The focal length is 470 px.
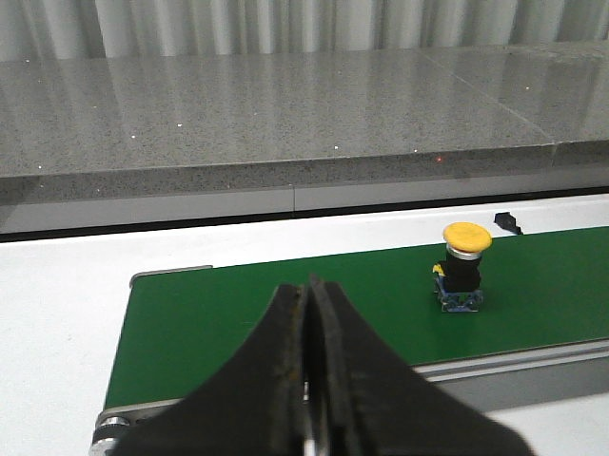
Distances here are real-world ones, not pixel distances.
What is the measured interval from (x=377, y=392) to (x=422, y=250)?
0.434 metres

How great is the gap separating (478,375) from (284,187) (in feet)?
1.180

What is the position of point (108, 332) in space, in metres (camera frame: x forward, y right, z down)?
(0.486, -0.204, 0.130)

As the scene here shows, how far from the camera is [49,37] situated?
3.572 feet

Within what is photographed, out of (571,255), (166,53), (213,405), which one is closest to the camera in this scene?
(213,405)

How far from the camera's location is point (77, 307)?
51.9 cm

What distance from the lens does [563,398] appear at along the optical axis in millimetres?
412

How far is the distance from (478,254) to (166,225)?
1.439 ft

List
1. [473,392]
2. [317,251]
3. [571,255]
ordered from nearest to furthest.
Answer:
[473,392]
[571,255]
[317,251]

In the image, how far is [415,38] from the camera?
1169 millimetres

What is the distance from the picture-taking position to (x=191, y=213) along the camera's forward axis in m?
0.655

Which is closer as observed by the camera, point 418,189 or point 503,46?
point 418,189

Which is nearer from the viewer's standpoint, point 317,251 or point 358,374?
point 358,374

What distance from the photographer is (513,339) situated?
1.248ft

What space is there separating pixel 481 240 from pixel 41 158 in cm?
56.5

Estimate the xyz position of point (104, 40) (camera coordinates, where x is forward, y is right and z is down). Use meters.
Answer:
(1.089, -0.465, -0.386)

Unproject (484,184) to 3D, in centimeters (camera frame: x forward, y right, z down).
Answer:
(69.5, 26.6, -3.3)

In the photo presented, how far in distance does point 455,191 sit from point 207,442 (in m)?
0.682

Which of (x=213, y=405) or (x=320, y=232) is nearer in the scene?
(x=213, y=405)

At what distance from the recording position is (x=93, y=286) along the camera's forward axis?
1.805 feet

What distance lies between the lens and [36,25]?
3.542 ft

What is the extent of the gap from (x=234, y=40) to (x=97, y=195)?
655 mm

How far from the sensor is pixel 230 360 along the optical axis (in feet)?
0.261
